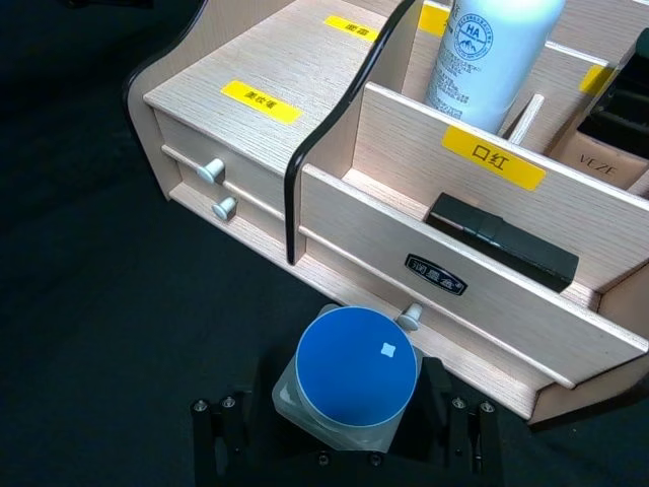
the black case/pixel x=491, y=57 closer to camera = pixel x=491, y=57
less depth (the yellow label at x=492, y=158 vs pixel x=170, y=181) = the yellow label at x=492, y=158
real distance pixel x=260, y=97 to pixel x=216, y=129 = 35 mm
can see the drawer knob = yep
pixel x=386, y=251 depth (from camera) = 197 mm
